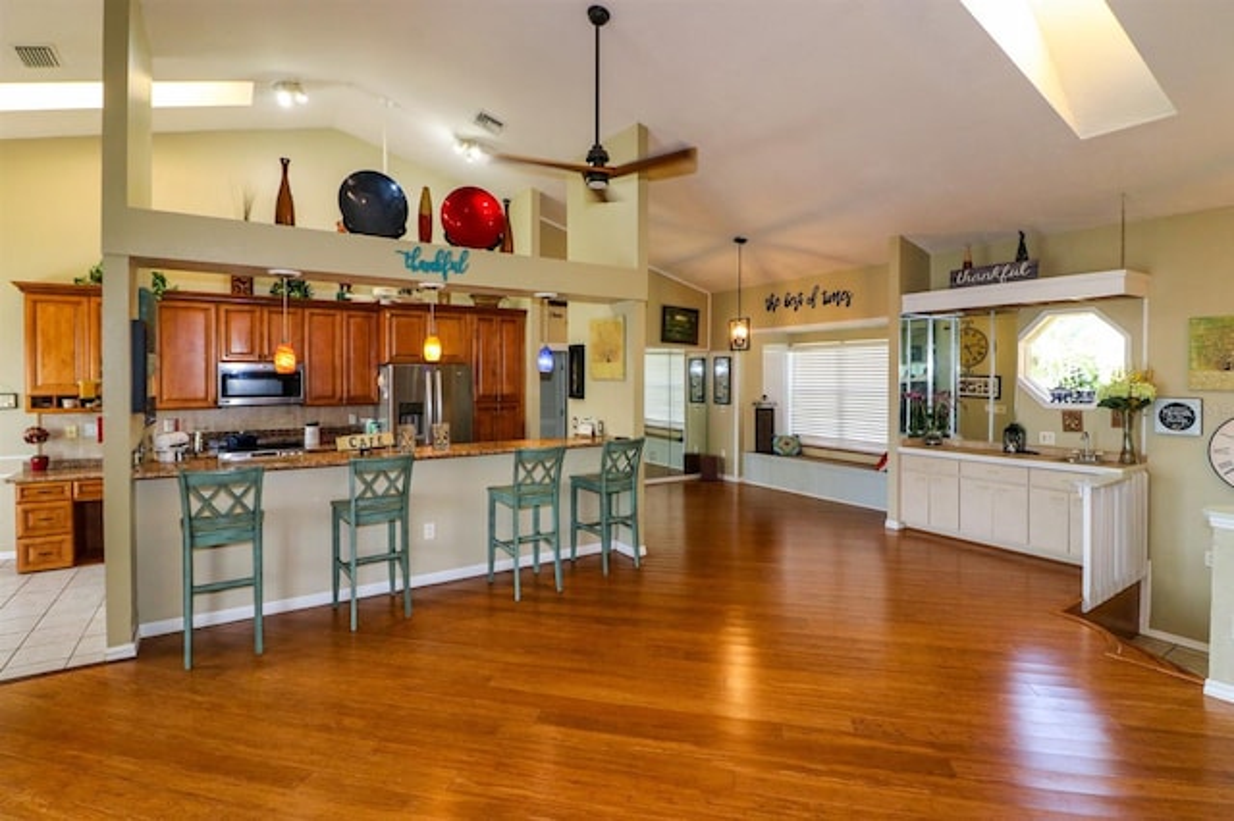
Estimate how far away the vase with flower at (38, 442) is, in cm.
508.6
